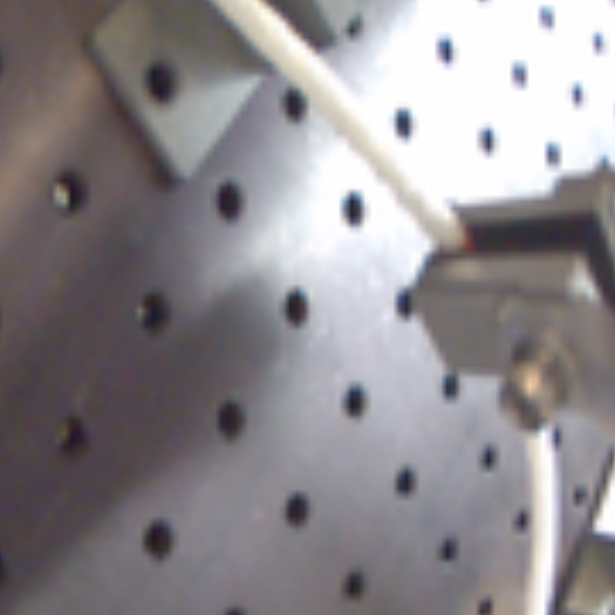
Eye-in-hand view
**What is the distance between the camera and the spot at (304, 228)?**
approx. 0.160 meters

**Does the post at (174, 64) sit beyond the 0.09 meters mark from the camera? True or false?**
true

**Looking from the camera, how much further away is the spot at (488, 10) than the spot at (30, 99)?**
approx. 0.078 meters

**Tell me the depth offset from the spot at (105, 269) to the spot at (529, 153).**
approx. 0.080 meters

**Say whether the spot at (235, 10) sits closer to the lens than the spot at (351, 392) does. True or false?**
true

**From the spot at (304, 228), how far is the post at (174, 64)?**
approx. 0.042 meters

**Quick check: how far is the spot at (529, 153) from the spot at (235, 10)?**
approx. 0.119 meters

**The spot at (488, 10) from the spot at (351, 392), distance?**
approx. 0.095 meters

